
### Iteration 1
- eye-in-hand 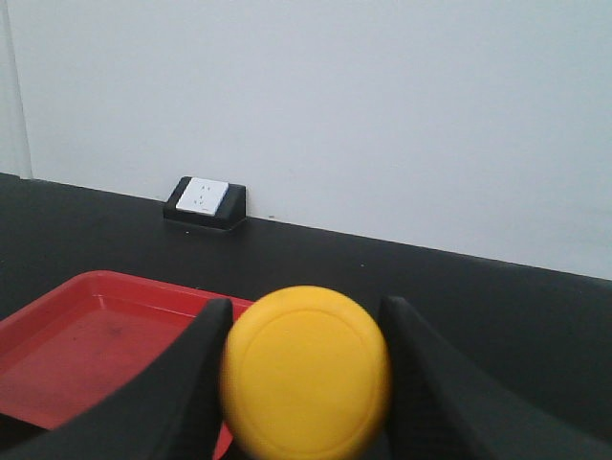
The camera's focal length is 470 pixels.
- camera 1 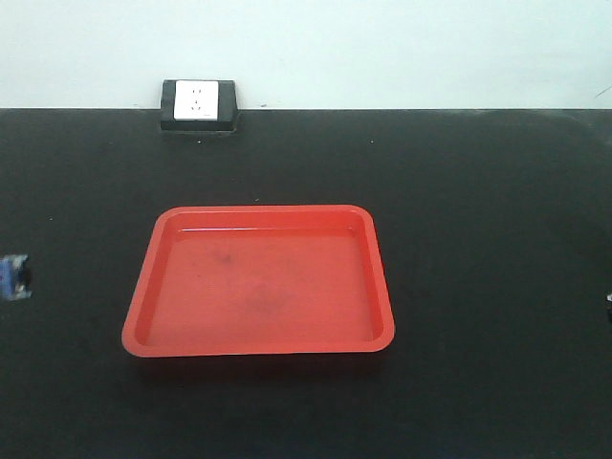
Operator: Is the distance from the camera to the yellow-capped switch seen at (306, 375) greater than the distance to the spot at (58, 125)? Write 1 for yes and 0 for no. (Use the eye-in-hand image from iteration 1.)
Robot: 0
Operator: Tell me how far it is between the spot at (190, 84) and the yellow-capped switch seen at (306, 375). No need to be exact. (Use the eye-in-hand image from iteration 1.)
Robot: Close to 941 mm.

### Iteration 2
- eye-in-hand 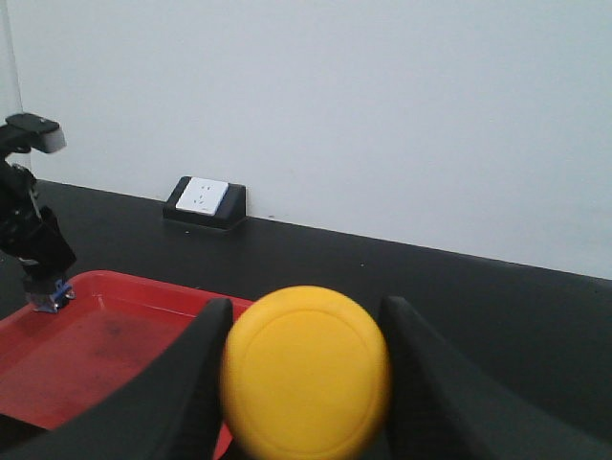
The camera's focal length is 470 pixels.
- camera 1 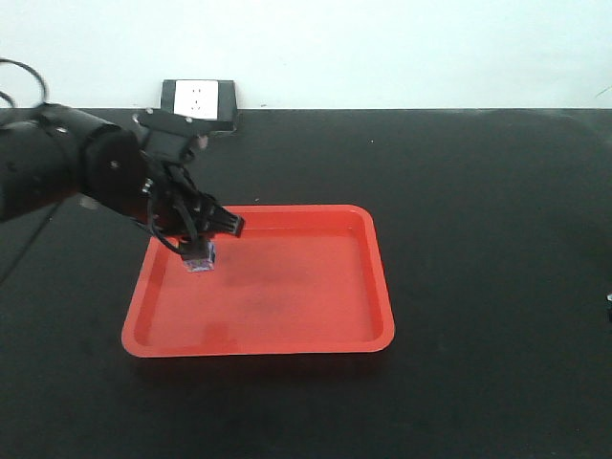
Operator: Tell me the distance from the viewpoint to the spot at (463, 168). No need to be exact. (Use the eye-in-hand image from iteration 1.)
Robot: I'd estimate 852 mm.
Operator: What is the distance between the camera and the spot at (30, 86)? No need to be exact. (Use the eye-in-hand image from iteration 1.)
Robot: Estimated at 1086 mm.
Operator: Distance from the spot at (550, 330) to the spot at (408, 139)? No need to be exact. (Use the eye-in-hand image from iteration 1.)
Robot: The distance is about 387 mm.
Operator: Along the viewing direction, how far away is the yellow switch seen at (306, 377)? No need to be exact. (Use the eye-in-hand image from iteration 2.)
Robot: Estimated at 98 mm.
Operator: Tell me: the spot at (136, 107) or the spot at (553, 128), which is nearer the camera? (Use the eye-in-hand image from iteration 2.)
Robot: Closer: the spot at (553, 128)
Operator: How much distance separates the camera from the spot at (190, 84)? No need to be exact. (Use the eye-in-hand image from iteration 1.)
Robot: I'd say 962 mm.
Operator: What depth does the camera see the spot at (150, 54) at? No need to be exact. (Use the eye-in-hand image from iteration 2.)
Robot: 969 mm, roughly.
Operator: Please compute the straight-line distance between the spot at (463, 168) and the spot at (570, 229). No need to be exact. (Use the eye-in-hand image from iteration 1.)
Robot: They're about 211 mm apart.
